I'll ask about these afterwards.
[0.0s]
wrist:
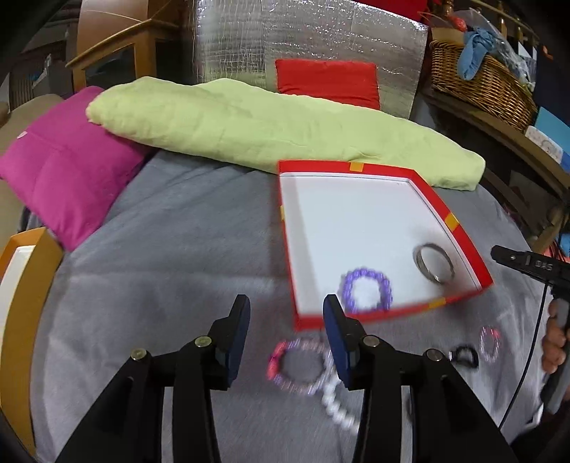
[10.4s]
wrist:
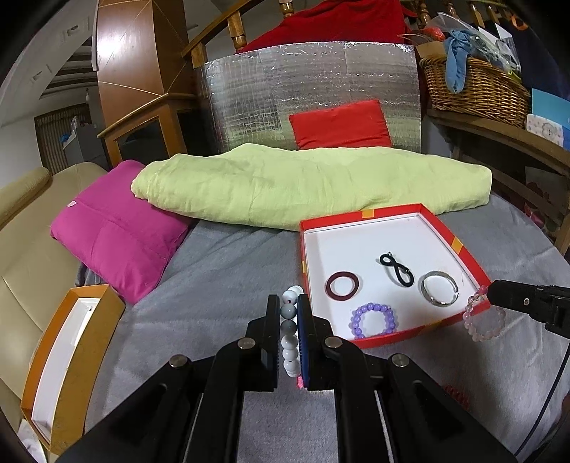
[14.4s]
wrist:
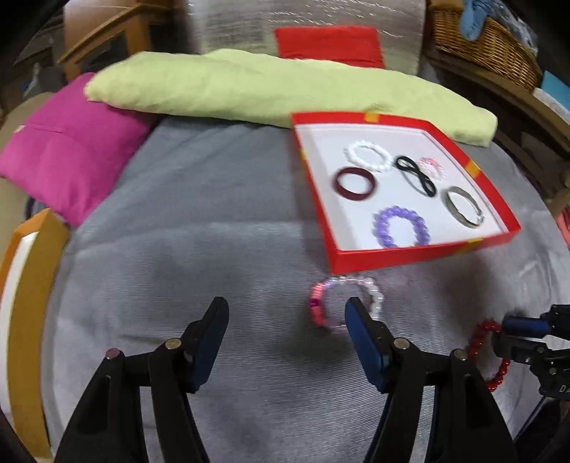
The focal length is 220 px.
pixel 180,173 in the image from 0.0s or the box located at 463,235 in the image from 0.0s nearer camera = box located at 463,235 in the image from 0.0s
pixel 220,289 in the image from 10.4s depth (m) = 0.340
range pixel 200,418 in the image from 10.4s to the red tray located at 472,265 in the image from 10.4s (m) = 0.368
